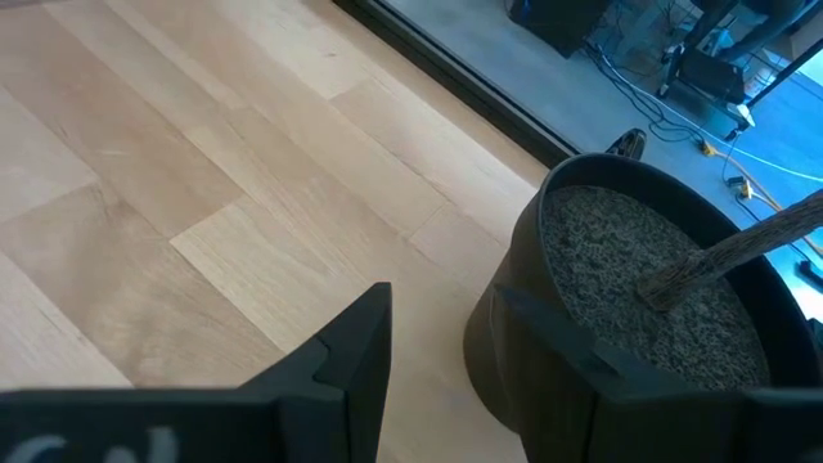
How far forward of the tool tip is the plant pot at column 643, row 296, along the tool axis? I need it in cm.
5.1 centimeters.

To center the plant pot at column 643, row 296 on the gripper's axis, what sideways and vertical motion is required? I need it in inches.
Right 3.2 inches / down 1.0 inches.

